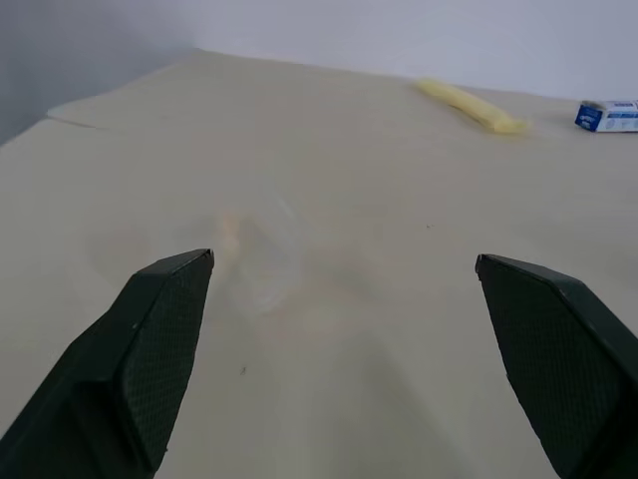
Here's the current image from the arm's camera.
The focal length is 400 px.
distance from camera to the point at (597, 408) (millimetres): 61
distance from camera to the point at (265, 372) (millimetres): 147
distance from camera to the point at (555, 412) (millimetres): 69
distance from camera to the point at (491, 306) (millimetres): 96
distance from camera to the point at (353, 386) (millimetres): 150
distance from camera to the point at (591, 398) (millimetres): 62
